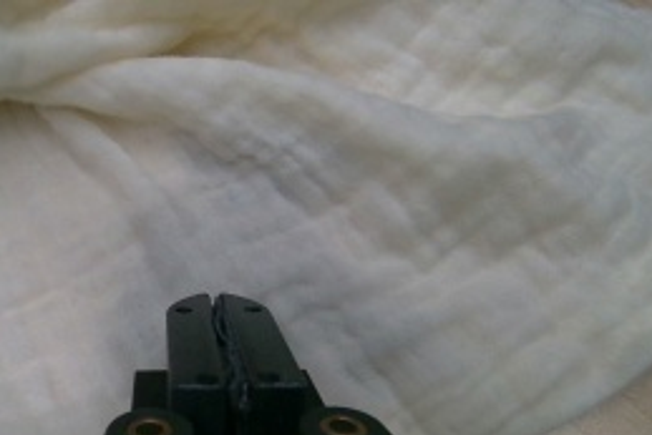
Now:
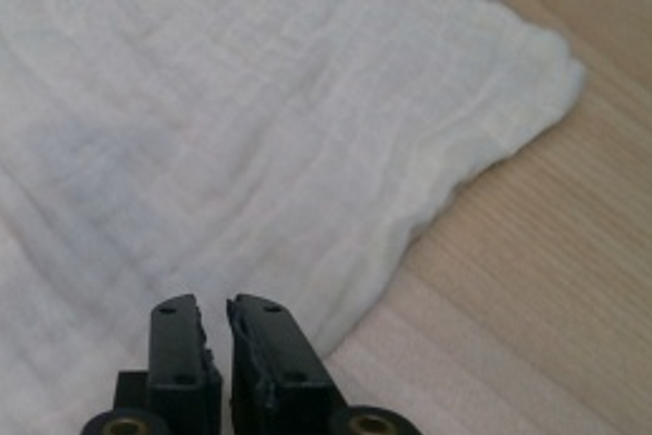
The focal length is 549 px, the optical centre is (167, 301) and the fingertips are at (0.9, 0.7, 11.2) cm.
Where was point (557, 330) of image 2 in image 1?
out of view
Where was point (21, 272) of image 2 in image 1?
[143, 285]
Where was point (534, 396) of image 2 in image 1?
out of view
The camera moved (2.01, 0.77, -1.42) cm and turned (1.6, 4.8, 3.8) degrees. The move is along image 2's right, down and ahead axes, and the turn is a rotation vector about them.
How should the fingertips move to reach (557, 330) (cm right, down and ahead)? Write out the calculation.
In image 1: out of view, so can't triangulate
Depth by eye ~ 12.5 cm
Right of the camera = (x - centre x) * depth / focal length = (557 - 167) * 12.5 / 549 = 8.9 cm
Down from the camera = (y - centre y) * depth / focal length = (330 - 301) * 12.5 / 549 = 0.7 cm
Offset = (right, down, depth) - fingertips = (8.9, 0.7, 12.5) - (0.9, 0.7, 11.2) = (8.0, 0.0, 1.3) cm
If I closed now, would that point be between the fingertips? no
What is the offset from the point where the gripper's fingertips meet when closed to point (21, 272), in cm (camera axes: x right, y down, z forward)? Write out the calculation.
In image 1: (143, 285)
Lens distortion: small
Corrected for the turn = (143, 285) rotated by (-1.6, -4.8, -3.8) degrees = (96, 303)
Disparity in x = 96 - 21 = 75 px
Pixels from centre = 96 - 167 = -71 px
Depth = (focal length * move right - pixels from centre * move ahead) / disparity = (549 * 2.01 - (-71) * (-1.42)) / 75 = (1103.49 - 100.82) / 75 = 1002.67 / 75 = 13.4 cm
Right of the camera = (x - centre x) * depth / focal length = (21 - 167) * 13.4 / 549 = -3.6 cm
Down from the camera = (y - centre y) * depth / focal length = (272 - 301) * 13.4 / 549 = -0.7 cm
Offset = (right, down, depth) - fingertips = (-3.6, -0.7, 13.4) - (0.9, 0.7, 11.2) = (-4.5, -1.4, 2.2) cm
If I closed now, would that point be between the fingertips? no
